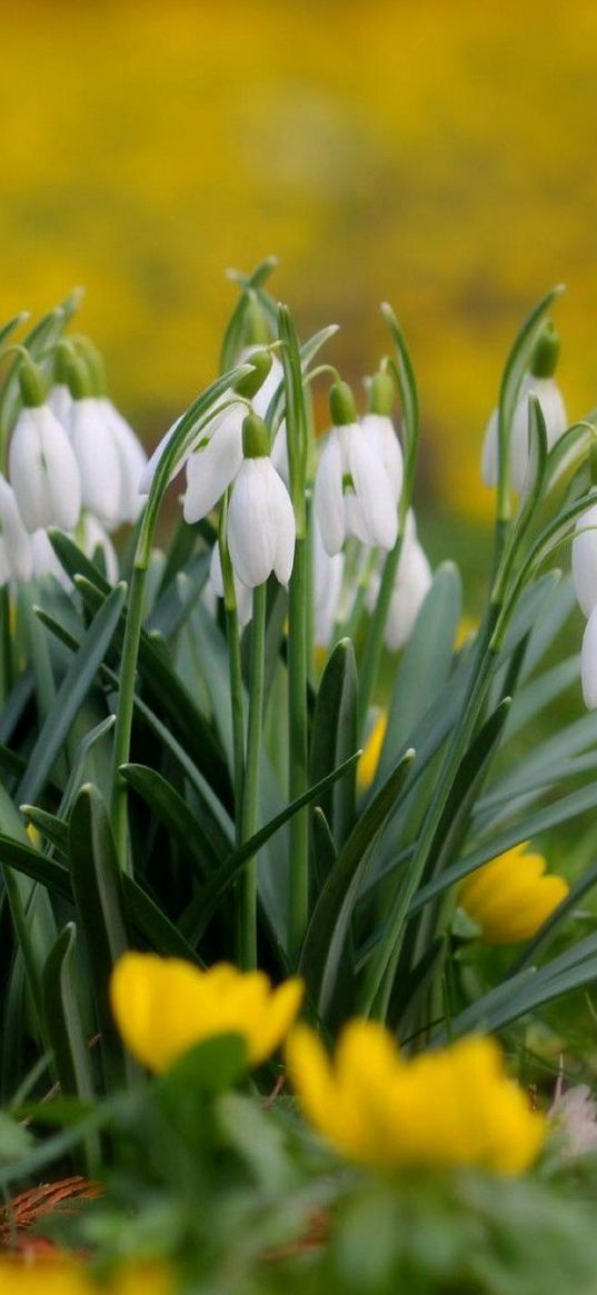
The Euclidean distance from the narrow green leaf at pixel (70,696) to the snowdrop flower at pixel (352,484) measures 2.4 in.
From the lens, the green leaf at pixel (100,912) is about 14.0 in away.
The distance from the camera to the green flower stem at pixel (299,751) is 15.0 in.
From the camera's viewpoint, the farther of the yellow flower bud at pixel (415,1101) and point (91,845) is point (91,845).
